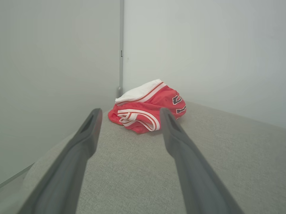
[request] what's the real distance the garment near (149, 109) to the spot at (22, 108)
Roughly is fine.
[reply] It's about 43 cm.
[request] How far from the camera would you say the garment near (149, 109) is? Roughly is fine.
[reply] It's 38 cm away.
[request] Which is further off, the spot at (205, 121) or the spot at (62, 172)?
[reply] The spot at (205, 121) is further.
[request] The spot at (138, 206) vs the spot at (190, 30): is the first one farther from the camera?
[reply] no
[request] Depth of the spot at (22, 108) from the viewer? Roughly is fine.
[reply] The depth is 47 cm.
